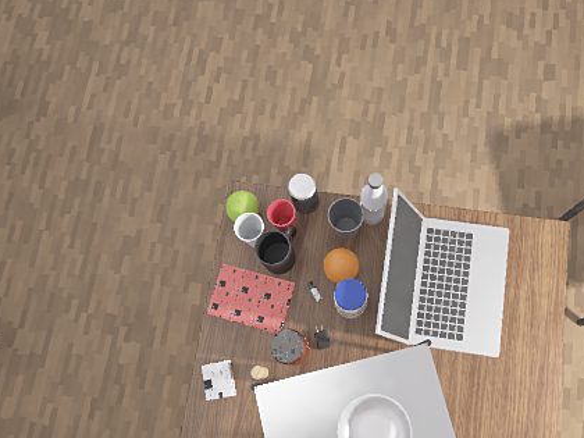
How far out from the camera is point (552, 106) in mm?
2079

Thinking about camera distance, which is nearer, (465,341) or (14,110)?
(465,341)

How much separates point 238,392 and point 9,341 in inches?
50.21

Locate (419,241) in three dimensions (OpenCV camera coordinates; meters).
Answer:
(0.308, 0.054, 1.250)

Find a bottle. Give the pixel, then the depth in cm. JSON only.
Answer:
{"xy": [373, 199], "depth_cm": 114.9}

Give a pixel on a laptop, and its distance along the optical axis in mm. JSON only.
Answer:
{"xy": [442, 282], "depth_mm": 1228}

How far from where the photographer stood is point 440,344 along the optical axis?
118.7 cm

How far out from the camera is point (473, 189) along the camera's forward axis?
6.617ft

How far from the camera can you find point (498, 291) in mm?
1206

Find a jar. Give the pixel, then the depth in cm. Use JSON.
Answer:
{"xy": [289, 346], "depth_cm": 111.1}

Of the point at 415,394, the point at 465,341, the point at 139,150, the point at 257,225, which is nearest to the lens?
the point at 415,394

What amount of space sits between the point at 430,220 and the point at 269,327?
47.3 cm

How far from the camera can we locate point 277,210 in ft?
4.222

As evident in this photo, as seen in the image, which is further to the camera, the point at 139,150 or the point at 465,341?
the point at 139,150

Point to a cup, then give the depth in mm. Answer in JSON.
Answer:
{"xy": [249, 227], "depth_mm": 1303}

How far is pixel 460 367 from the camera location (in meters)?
1.177

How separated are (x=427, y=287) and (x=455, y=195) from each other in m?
0.887

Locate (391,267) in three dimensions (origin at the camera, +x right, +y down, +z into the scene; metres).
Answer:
(0.211, 0.104, 1.097)

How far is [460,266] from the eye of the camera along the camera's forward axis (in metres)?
1.233

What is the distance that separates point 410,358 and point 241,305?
575 mm

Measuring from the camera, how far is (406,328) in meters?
1.180
